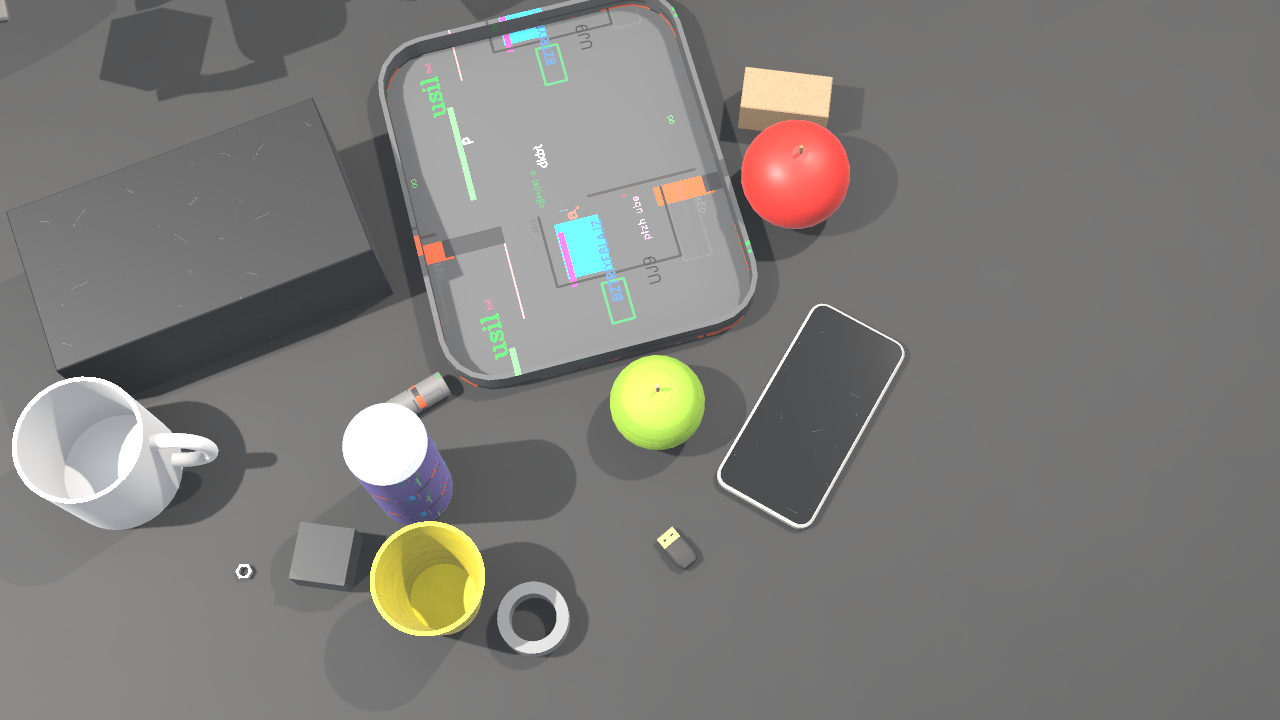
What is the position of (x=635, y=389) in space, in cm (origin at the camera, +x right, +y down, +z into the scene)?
(-0.3, 2.0, 102.5)

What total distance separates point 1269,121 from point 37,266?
2.951 feet

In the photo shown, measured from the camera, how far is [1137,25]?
1.171 metres

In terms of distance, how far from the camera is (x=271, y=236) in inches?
40.50

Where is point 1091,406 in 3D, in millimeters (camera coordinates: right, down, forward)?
(322, 33, 1080)

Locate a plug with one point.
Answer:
(677, 549)

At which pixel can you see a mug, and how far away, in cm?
[97, 449], 107.2 cm

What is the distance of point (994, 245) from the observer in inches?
43.98

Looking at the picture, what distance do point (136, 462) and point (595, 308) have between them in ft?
1.096

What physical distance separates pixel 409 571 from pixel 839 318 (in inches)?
13.89

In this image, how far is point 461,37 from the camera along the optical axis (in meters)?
1.156

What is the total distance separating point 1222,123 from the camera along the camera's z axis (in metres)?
1.145

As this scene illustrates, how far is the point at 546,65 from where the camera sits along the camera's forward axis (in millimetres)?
1161

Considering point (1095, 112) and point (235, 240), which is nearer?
point (235, 240)

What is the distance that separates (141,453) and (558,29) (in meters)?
0.450

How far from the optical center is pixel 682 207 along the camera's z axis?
112.5 centimetres

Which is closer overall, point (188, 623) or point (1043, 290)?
point (188, 623)

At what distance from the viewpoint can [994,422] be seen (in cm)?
107.7
